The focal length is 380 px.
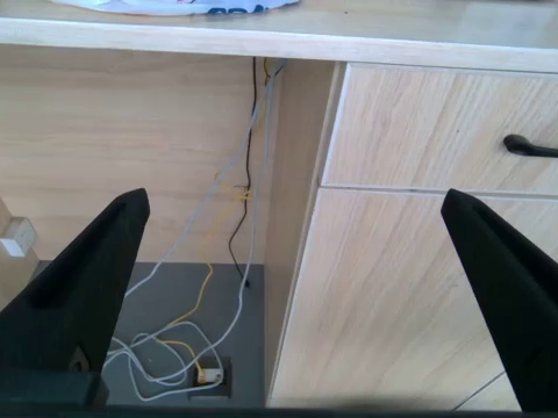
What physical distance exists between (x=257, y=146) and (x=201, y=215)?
0.299 m

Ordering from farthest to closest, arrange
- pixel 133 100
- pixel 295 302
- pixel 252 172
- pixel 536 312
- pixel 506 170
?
pixel 252 172
pixel 133 100
pixel 295 302
pixel 506 170
pixel 536 312

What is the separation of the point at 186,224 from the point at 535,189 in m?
0.920

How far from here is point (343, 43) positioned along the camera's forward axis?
0.900ft

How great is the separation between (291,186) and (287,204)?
0.038 metres

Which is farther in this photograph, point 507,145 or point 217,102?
point 217,102

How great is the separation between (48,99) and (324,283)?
2.457ft

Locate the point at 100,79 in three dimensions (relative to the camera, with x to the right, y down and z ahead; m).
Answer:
(-0.375, -0.272, 0.830)

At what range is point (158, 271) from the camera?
1.243 metres

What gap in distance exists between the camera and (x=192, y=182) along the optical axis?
1031mm

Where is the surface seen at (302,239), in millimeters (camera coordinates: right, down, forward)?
(27, 35, 439)

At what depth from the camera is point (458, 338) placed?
0.618 meters

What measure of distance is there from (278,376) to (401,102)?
1.942 feet

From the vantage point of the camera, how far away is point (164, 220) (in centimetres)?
113.3

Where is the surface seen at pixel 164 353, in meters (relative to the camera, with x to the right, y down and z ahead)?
(-0.315, 0.399, 1.078)

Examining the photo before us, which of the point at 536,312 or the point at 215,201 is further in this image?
the point at 215,201

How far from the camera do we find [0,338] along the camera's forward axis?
72 millimetres

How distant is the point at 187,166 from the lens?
3.266ft

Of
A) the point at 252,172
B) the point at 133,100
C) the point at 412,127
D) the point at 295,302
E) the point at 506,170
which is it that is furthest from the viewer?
the point at 252,172

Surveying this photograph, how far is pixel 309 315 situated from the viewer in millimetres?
555

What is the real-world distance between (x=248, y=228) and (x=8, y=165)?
637 millimetres

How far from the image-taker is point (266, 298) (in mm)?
1063

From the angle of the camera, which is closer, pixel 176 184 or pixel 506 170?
pixel 506 170
